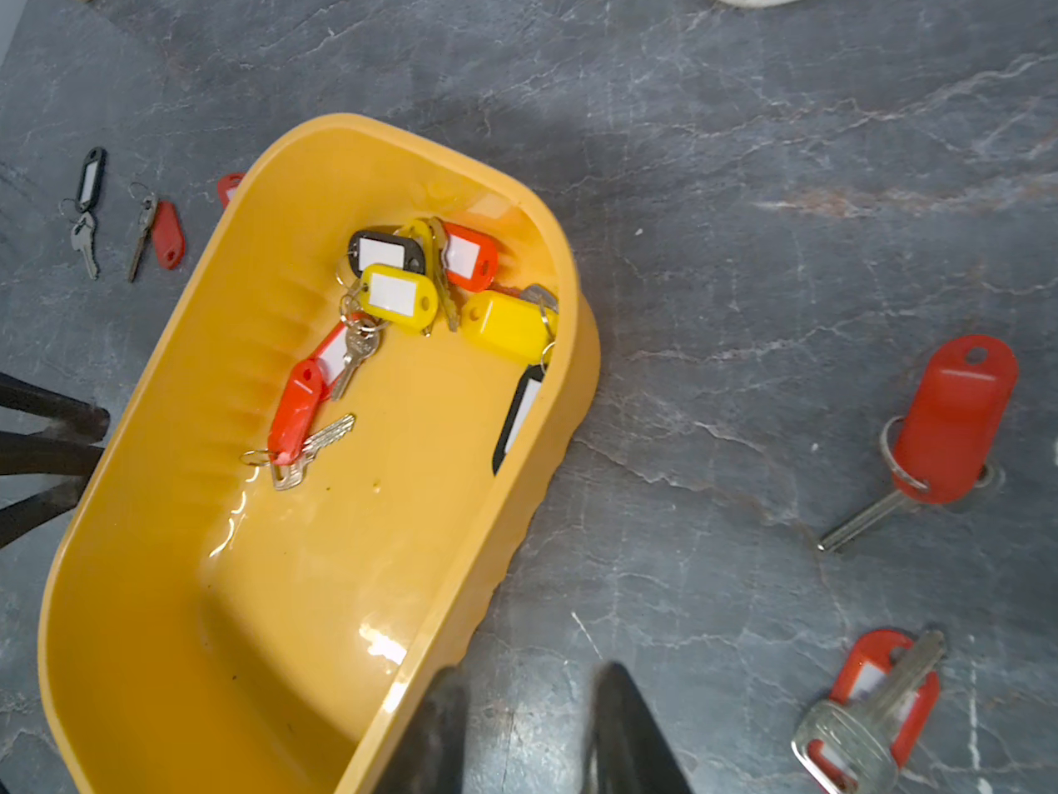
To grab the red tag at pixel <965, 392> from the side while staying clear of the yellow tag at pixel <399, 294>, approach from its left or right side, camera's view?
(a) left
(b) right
b
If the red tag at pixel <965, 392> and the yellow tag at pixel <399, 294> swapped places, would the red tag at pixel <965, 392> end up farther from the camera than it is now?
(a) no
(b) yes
b
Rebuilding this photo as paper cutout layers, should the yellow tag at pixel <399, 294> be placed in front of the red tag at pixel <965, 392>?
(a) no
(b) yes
a
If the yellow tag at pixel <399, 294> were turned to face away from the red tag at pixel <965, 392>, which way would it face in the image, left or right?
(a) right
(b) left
b
